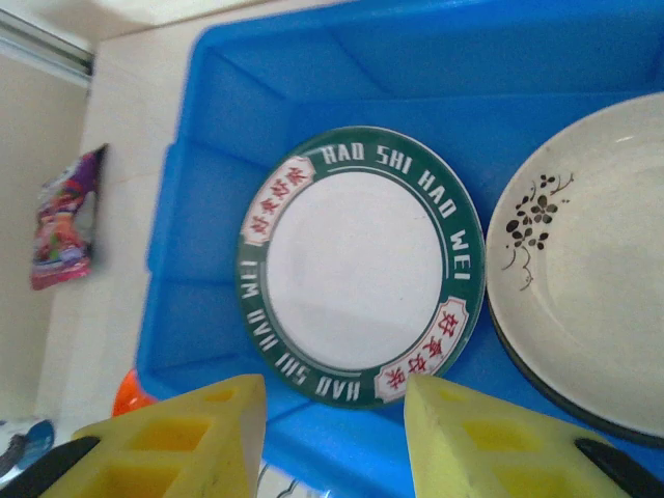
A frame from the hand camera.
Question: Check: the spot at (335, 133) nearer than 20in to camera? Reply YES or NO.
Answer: YES.

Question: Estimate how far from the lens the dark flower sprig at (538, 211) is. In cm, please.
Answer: Estimated at 21.7cm.

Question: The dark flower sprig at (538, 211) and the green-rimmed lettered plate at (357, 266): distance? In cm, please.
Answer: Around 11.1cm, point to point.

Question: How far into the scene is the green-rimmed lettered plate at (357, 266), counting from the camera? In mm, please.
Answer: Depth: 267mm.

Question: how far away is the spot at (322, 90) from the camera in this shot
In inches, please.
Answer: I'd estimate 11.6in.

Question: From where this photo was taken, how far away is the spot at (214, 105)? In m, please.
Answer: Roughly 0.277m from the viewpoint.

